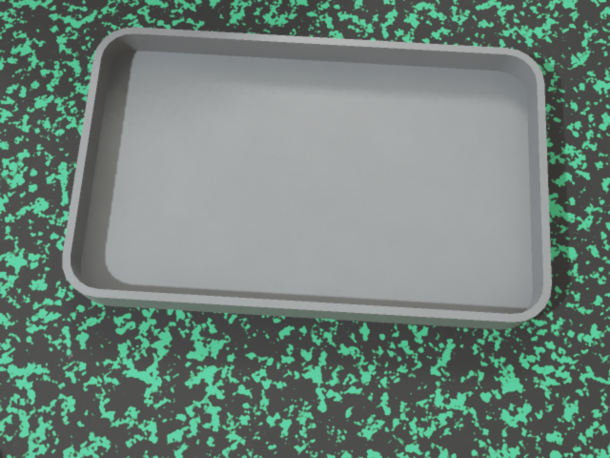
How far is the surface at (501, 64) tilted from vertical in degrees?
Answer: 0
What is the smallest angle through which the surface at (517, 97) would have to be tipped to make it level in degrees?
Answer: 0
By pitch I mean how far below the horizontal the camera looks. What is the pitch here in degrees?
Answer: 73
